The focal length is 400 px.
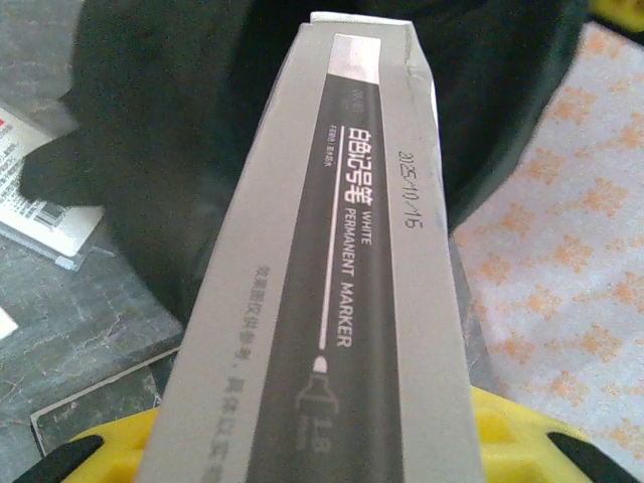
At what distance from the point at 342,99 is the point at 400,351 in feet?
0.206

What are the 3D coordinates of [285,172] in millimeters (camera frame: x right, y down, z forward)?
(-7, -14, 82)

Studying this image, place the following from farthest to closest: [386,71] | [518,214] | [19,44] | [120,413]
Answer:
[518,214], [19,44], [120,413], [386,71]

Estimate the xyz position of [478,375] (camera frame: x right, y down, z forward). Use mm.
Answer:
(265, 219, 645)

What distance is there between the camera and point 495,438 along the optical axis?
66 mm

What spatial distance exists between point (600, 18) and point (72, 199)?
0.350 metres

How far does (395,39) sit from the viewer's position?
11.6 cm

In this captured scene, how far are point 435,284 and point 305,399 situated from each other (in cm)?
3.0

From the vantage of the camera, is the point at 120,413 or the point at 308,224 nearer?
the point at 308,224

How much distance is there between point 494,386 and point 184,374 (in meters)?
0.730

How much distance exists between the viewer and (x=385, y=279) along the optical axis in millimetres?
70

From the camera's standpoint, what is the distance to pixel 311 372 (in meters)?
0.060

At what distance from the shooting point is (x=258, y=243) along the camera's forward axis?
7.1 cm

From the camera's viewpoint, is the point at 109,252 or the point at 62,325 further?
the point at 109,252

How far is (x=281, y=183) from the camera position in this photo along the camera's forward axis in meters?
0.080

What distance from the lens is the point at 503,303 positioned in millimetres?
684

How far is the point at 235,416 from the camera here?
55 millimetres
